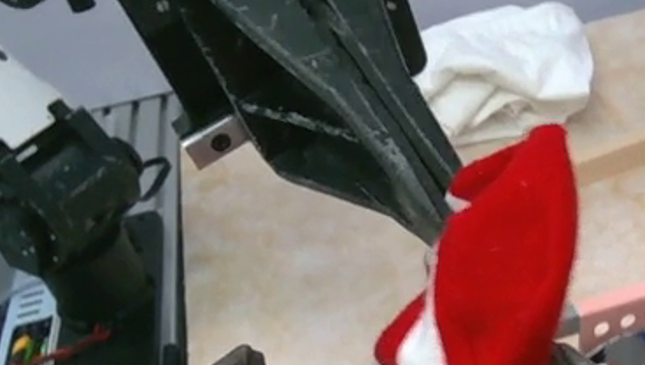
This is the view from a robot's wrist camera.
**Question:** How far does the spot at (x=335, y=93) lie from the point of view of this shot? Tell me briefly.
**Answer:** Approximately 7.0 in.

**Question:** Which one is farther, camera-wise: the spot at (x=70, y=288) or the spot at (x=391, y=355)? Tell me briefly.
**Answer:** The spot at (x=70, y=288).

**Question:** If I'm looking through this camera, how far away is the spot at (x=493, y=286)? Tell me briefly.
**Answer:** The camera is 5.2 in from the spot at (x=493, y=286).

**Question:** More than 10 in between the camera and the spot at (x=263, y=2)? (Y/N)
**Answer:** N.

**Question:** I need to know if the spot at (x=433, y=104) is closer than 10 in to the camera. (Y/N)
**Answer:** N.

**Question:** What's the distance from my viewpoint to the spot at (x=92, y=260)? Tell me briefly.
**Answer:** It's 20.4 in away.

